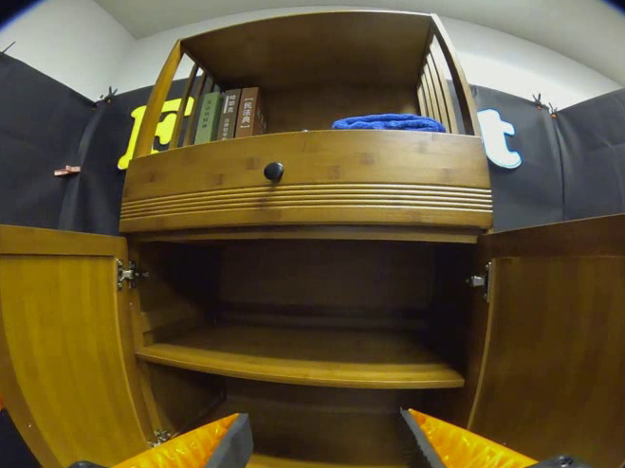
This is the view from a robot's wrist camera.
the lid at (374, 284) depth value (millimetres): Not found.
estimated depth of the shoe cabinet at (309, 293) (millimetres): 757
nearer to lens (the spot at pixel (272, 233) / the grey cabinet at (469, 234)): Not in the image.
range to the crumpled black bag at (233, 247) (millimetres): Not in the image.
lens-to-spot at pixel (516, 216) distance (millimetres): 873
